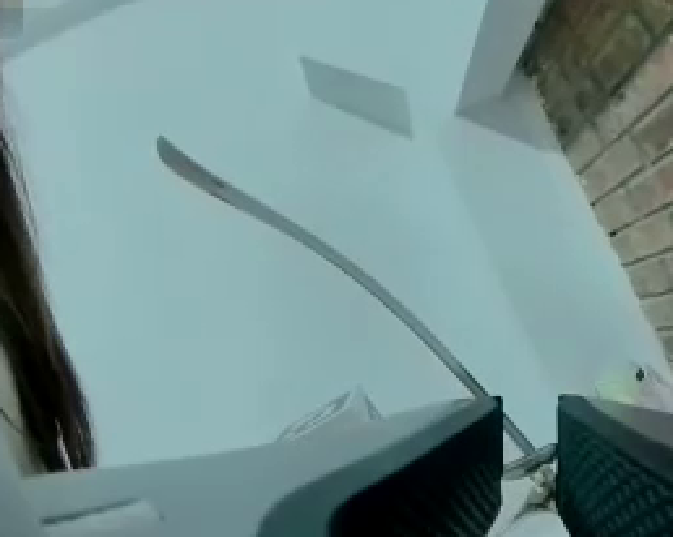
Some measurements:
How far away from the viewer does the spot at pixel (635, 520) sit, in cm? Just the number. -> 6.1
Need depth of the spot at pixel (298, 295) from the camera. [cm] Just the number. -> 75.0
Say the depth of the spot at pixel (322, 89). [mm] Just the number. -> 779
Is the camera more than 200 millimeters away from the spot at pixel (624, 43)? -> Yes.
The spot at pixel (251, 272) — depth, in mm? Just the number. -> 779
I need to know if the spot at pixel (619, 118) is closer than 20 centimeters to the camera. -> No.
